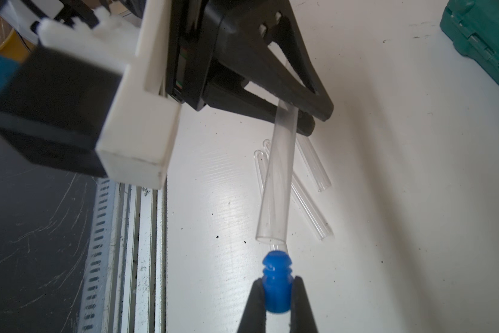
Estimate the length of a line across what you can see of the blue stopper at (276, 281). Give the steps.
True size: about 1.3 cm
Endpoints: (262, 281), (292, 281)
Size in the image = 292 - 262 = 30 px
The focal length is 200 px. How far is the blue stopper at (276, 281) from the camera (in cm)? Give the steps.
Distance from the camera = focal length * true size / size in the image = 200 * 1.3 / 30 = 8.7 cm
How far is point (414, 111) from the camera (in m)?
0.265
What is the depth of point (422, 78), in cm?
27.6
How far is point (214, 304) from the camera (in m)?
0.245
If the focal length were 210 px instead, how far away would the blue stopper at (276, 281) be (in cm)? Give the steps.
Distance from the camera = focal length * true size / size in the image = 210 * 1.3 / 30 = 9.1 cm
